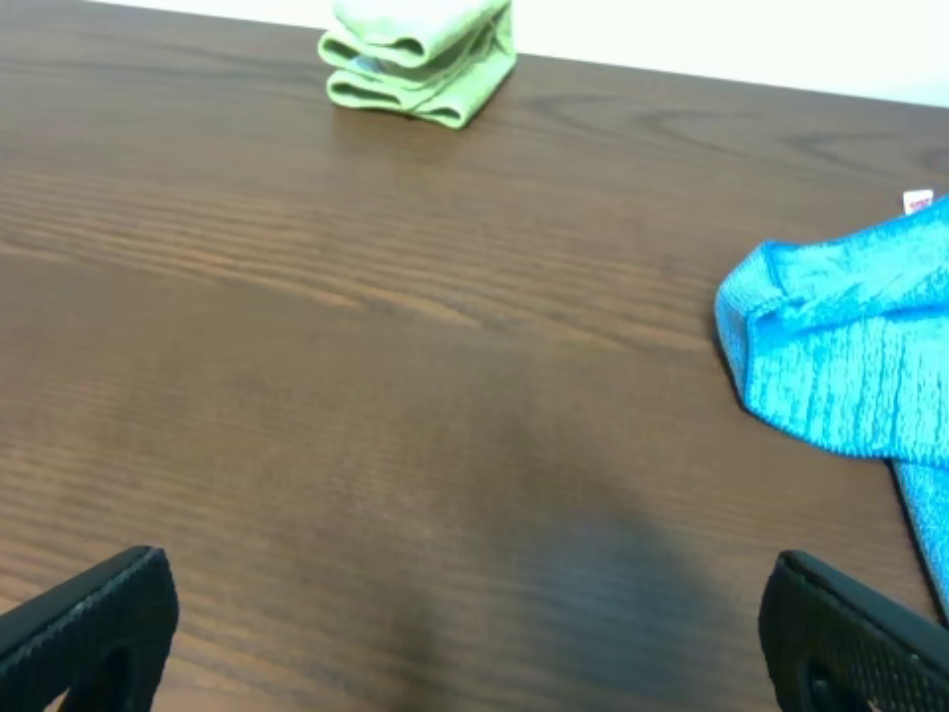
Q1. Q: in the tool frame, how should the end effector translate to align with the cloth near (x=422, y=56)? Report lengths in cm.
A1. 2.8 cm to the left, 6.4 cm up

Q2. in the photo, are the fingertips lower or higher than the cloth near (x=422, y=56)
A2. lower

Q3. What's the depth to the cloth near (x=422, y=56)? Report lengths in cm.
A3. around 42.8 cm

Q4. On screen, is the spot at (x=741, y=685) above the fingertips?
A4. no

